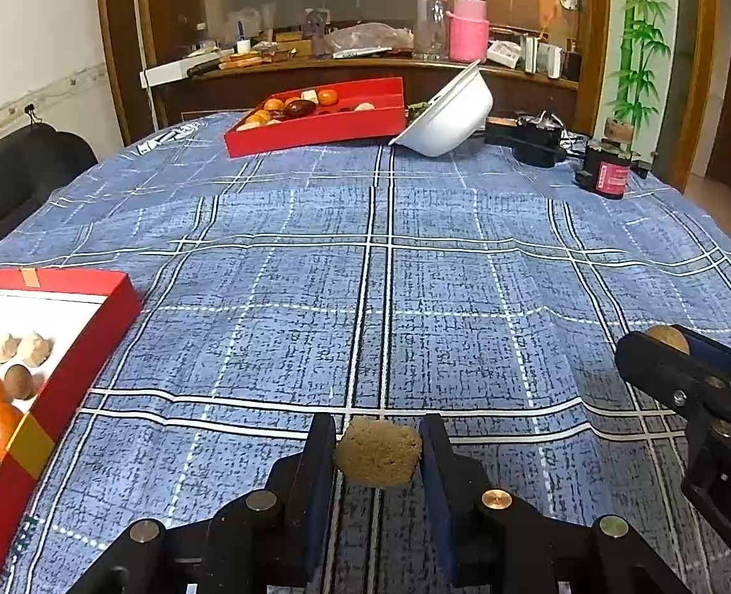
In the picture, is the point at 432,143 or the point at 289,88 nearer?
the point at 432,143

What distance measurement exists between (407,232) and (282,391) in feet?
0.543

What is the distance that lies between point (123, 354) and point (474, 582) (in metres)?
0.221

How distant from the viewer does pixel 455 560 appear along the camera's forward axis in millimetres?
61

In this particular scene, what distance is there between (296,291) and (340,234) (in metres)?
0.075

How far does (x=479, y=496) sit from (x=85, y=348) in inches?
8.41

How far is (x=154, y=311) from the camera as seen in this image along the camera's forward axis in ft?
0.756

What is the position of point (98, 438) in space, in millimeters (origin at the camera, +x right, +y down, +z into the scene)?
(-138, 69, 156)

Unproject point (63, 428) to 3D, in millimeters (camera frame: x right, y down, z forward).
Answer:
(-166, 67, 156)

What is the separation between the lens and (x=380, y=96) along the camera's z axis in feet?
1.962

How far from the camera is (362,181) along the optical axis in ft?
1.236

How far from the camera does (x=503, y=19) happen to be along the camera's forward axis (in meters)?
0.700

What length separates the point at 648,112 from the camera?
667mm

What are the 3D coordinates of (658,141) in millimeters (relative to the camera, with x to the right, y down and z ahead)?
(704, -394, 691)

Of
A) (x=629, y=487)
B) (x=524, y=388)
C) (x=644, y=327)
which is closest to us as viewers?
(x=629, y=487)

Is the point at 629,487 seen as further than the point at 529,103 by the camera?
No

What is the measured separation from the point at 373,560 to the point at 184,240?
0.278 meters

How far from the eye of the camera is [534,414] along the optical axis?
164mm

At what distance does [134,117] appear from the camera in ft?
3.796

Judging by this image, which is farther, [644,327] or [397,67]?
[397,67]

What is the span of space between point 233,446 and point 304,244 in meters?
0.167

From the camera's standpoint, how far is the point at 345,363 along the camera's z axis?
0.638ft

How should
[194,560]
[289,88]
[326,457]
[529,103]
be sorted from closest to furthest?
[194,560]
[326,457]
[529,103]
[289,88]
